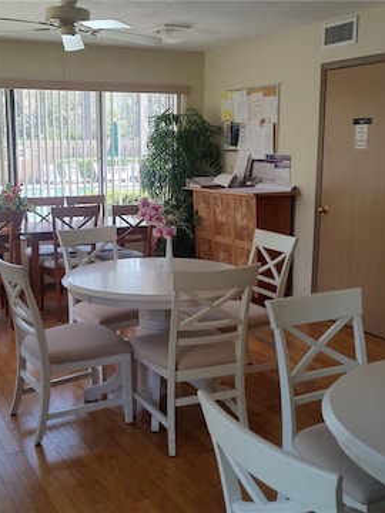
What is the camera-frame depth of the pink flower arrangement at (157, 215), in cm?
352.7
